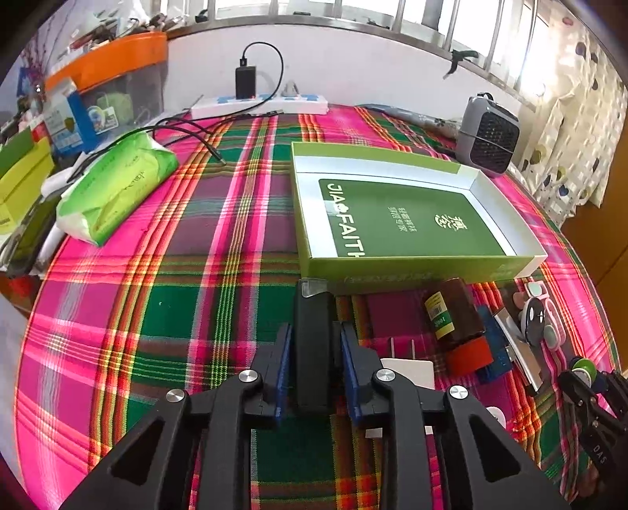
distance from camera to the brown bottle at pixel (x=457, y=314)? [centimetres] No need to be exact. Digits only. 12
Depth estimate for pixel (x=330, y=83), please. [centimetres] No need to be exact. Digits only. 43
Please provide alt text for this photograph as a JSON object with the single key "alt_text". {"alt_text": "A black robotic gripper in front of a cluttered table covered with a colourful plaid cloth, with a window in the background."}
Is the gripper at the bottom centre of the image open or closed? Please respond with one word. Closed
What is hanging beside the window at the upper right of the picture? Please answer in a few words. A patterned, light-coloured curtain
